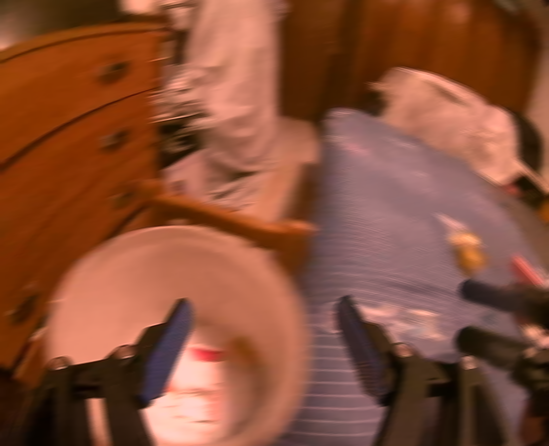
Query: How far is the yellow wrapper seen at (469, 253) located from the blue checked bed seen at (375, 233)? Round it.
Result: Around 8 in
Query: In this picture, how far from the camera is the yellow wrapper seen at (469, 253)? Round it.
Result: Around 14 in
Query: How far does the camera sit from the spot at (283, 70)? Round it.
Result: Around 85 in
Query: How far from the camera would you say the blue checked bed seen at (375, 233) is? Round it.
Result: Around 15 in
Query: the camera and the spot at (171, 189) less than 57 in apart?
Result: Yes
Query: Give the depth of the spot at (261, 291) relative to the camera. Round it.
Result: Around 9 in
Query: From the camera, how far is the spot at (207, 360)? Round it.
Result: Around 11 in
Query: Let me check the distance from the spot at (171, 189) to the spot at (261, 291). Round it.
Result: Around 28 in
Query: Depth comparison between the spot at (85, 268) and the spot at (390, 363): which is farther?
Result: The spot at (85, 268)
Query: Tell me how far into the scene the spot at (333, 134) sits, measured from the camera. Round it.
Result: Around 29 in
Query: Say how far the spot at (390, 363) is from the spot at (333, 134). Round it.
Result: Around 30 in
